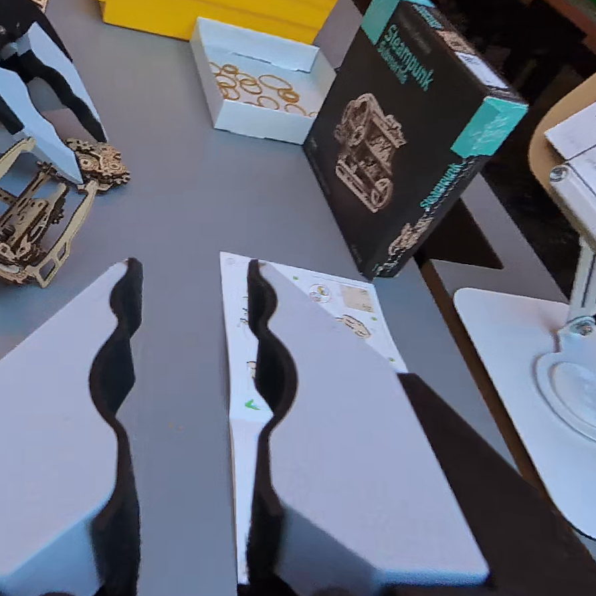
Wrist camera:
What is the depth value of point column 470, row 21?
A) 3011 millimetres B) 5560 millimetres
A
How far off is point column 301, row 52 from whoever took this picture?
A) 370 millimetres B) 708 millimetres
B
Depth estimate for point column 282, row 232, please.
A) 340 millimetres B) 486 millimetres
B
